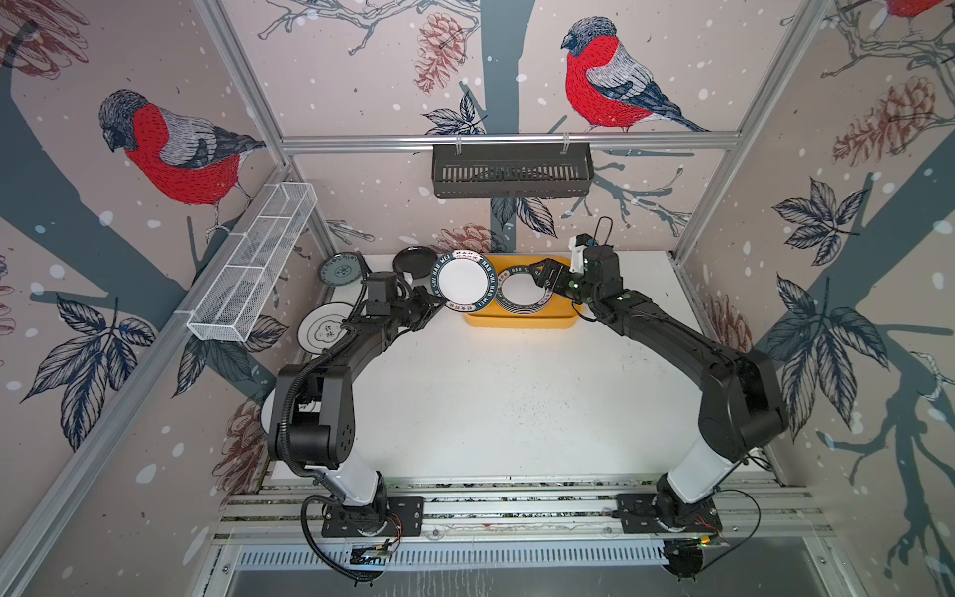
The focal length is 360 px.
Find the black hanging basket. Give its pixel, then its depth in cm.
(480, 173), 106.7 cm
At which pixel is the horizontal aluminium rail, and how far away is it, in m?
(584, 143), 0.918 m
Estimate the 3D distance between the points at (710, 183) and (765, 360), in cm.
75.0
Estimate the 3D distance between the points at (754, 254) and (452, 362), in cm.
82.9
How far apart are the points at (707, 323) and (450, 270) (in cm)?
80.4
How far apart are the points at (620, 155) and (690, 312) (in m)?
0.507
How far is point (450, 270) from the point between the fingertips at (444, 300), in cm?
9.0
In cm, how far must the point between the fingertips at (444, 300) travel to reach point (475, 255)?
15.3
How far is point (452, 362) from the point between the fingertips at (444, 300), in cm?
18.0
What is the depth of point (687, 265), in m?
1.259
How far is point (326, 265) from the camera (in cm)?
120.2
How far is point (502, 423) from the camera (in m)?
0.874
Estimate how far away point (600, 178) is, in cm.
105.4
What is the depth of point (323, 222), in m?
1.147
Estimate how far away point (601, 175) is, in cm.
104.9
